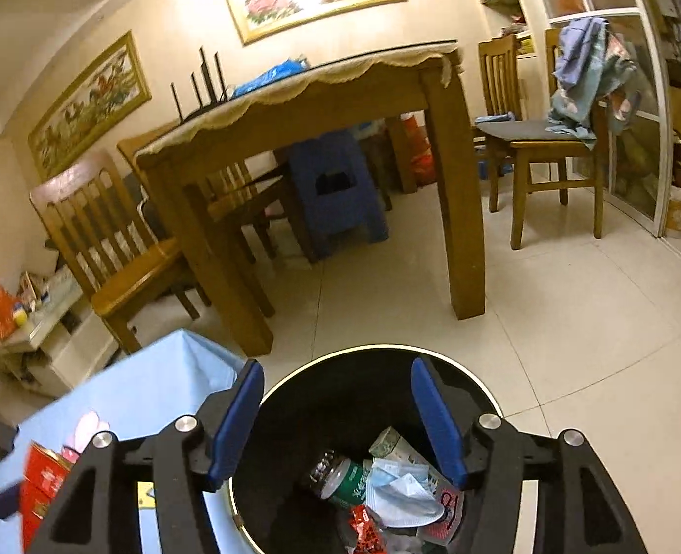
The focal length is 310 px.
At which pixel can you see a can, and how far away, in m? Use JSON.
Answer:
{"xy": [342, 478], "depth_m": 0.287}

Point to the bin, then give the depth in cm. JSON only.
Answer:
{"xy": [283, 461], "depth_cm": 28.4}

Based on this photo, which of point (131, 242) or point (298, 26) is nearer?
point (131, 242)

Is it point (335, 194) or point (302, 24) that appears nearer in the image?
point (335, 194)

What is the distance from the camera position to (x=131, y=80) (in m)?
1.605

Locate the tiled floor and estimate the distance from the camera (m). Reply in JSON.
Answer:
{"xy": [579, 312], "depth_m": 0.708}

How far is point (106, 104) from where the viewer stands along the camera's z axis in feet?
5.489

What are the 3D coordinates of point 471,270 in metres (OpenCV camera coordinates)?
(0.351, -0.020, 0.763)

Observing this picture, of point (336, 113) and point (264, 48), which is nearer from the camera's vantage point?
point (336, 113)

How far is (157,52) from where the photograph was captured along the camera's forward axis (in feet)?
4.963

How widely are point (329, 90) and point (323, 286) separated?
817 millimetres

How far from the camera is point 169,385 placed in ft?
0.961

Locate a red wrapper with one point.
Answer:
(367, 540)

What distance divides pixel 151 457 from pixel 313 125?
0.649 meters

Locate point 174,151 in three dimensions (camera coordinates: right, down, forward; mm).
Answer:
(-398, -305, 611)

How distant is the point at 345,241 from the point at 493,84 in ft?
4.156

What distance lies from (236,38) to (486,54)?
1630 mm

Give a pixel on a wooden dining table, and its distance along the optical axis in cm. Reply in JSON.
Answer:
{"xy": [312, 104], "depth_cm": 56.4}

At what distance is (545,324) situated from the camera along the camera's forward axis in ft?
2.406

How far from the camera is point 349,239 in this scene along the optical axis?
1534 mm

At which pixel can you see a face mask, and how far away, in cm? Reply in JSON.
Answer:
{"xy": [399, 496], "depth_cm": 26.3}

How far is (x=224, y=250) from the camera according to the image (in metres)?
0.844

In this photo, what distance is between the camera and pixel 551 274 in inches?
34.75
